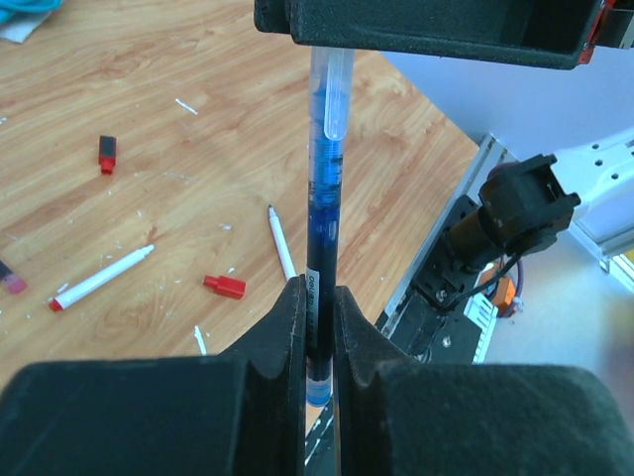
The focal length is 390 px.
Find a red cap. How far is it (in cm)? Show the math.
Position in the image: (225, 287)
Opposite edges: (204, 281), (245, 291)
Size in pixels = √((245 - 204)² + (291 - 281)²) = 42 px
Actual size ≈ 3.4 cm
Depth = focal length × actual size / size in pixels = 390 × 3.4 / 42 = 31.6 cm
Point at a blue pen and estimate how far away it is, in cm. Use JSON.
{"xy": [331, 63], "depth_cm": 9.2}
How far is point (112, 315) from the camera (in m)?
0.281
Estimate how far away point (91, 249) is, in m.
0.295
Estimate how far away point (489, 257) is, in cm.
43.8
